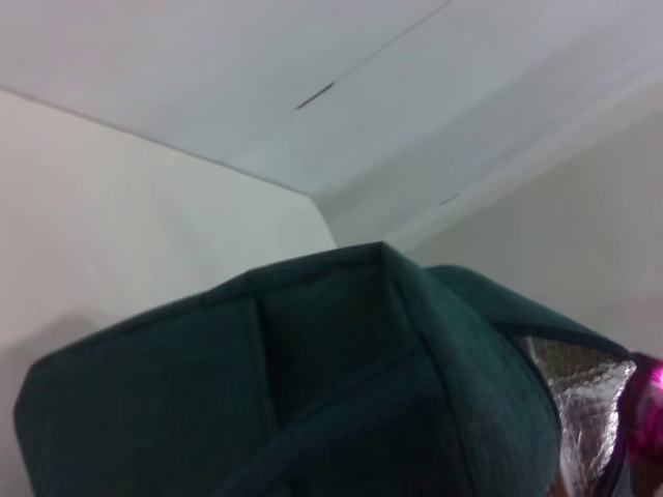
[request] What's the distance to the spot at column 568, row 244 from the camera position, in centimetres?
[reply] 140.7
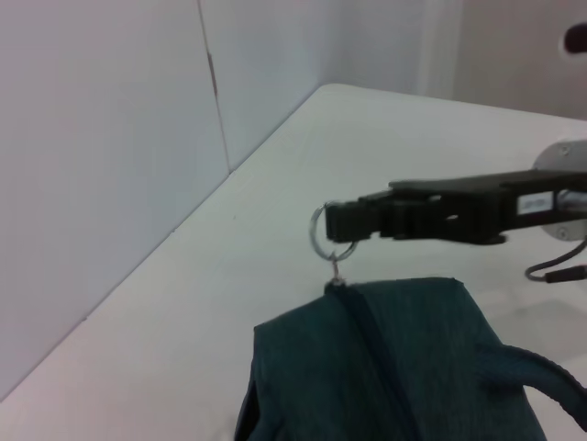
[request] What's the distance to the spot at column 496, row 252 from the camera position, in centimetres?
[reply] 52.2
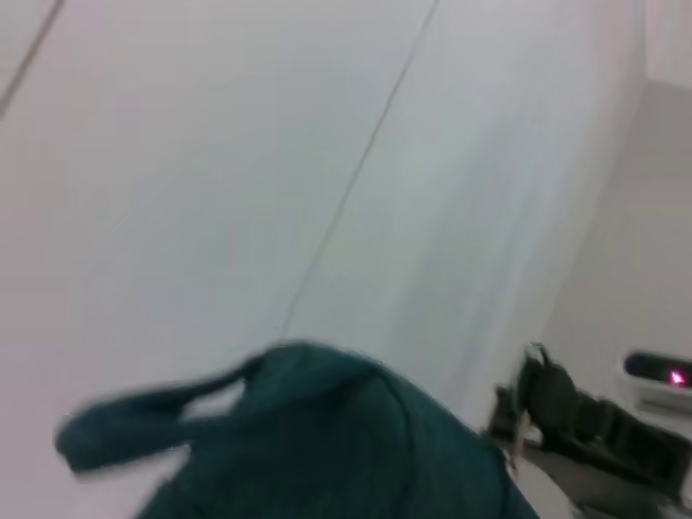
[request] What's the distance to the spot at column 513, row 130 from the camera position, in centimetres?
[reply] 99.6
